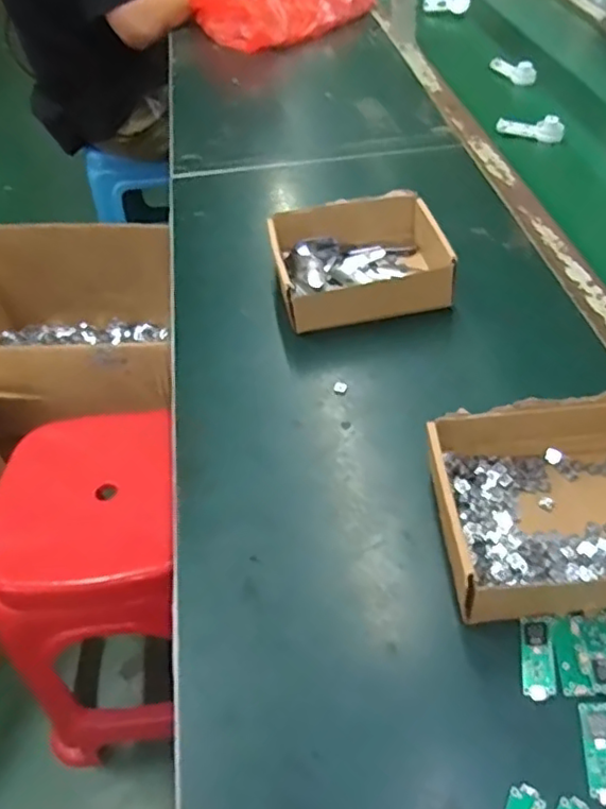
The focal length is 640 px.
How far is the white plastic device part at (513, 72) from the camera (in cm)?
105.7
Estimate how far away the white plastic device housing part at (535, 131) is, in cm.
89.6
